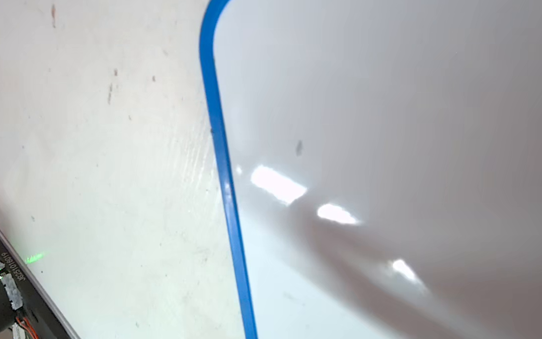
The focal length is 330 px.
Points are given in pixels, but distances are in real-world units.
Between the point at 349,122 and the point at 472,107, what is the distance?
0.087ft

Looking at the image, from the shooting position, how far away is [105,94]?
0.508 feet

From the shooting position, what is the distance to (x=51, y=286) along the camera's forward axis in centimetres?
25.6

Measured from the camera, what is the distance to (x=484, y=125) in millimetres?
94

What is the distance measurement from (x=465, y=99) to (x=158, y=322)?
17.0cm

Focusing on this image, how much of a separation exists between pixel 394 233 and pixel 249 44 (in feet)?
0.23

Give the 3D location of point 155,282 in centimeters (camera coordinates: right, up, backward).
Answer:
(-6.4, -5.9, -17.3)

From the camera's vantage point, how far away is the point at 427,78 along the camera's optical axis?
9.6cm

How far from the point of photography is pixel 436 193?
10.2 centimetres

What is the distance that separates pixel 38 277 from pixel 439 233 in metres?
0.32

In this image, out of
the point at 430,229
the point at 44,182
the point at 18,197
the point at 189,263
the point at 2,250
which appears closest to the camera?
the point at 430,229

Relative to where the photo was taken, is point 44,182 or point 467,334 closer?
point 467,334

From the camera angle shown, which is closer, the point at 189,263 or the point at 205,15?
the point at 205,15

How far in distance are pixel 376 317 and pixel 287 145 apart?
0.06 m

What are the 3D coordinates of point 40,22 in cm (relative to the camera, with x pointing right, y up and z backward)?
(-13.1, 8.0, -16.7)

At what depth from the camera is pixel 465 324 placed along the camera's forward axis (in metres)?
0.11

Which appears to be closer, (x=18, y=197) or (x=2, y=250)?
(x=18, y=197)

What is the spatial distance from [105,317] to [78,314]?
0.05 metres

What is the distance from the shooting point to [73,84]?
0.544 ft

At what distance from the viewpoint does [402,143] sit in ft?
0.33

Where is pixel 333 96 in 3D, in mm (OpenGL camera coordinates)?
(16, 20, -106)

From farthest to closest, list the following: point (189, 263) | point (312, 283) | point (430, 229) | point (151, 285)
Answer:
point (151, 285) → point (189, 263) → point (312, 283) → point (430, 229)

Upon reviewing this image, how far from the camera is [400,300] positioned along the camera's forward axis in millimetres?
114
